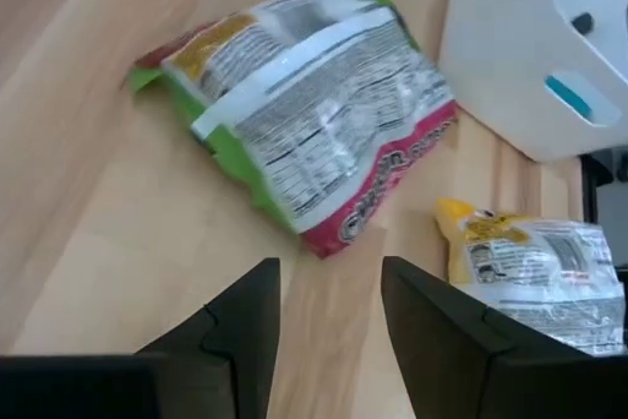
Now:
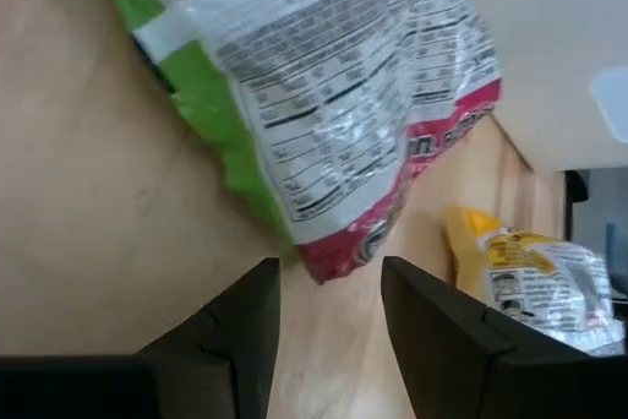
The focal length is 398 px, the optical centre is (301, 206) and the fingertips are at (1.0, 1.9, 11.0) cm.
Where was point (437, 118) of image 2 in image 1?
[401, 137]
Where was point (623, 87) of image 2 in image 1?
[574, 82]
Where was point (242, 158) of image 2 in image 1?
[256, 185]
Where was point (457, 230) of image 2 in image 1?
[443, 219]
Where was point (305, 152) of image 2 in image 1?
[291, 176]
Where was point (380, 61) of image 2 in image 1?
[332, 114]
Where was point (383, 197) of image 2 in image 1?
[352, 197]
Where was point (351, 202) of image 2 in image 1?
[329, 202]
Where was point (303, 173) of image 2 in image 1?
[292, 188]
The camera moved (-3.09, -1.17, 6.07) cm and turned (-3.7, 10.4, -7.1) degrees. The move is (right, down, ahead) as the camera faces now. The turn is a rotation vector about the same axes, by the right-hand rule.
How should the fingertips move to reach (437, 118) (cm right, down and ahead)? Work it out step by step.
Match in image 1: (401, 137)
Lens distortion: small
With the camera's turn undone = (401, 137) rotated by (3.7, -10.4, 7.1) degrees = (337, 121)
Disparity in x = 337 - 437 = -100 px
Pixels from centre = 337 - 301 = 36 px
Depth = (focal length × move right - pixels from centre × move ahead) / disparity = (398 × (-3.09) - 36 × 6.07) / (-100) = (-1229.82 - 218.52) / (-100) = -1448.34 / (-100) = 14.5 cm
Right of the camera = (x - centre x) × depth / focal length = (437 - 301) × 14.5 / 398 = 5.0 cm
Down from the camera = (y - centre y) × depth / focal length = (118 - 206) × 14.5 / 398 = -3.2 cm
From the fingertips = (right, down, depth) - fingertips = (5.0, -3.2, 14.5) - (1.0, 1.9, 11.0) = (4.0, -5.1, 3.5) cm
Between the fingers? no
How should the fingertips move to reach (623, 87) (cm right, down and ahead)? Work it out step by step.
Match in image 1: (574, 82)
Lens distortion: small
With the camera's turn undone = (574, 82) rotated by (3.7, -10.4, 7.1) degrees = (496, 95)
Disparity in x = 496 - 623 = -127 px
Pixels from centre = 496 - 301 = 195 px
Depth = (focal length × move right - pixels from centre × move ahead) / disparity = (398 × (-3.09) - 195 × 6.07) / (-127) = (-1229.82 - 1183.65) / (-127) = -2413.47 / (-127) = 19.0 cm
Right of the camera ≈ 15.6 cm
Down from the camera ≈ -5.7 cm
From the fingertips = (right, down, depth) - fingertips = (15.6, -5.7, 19.0) - (1.0, 1.9, 11.0) = (14.6, -7.6, 8.0) cm
Between the fingers? no
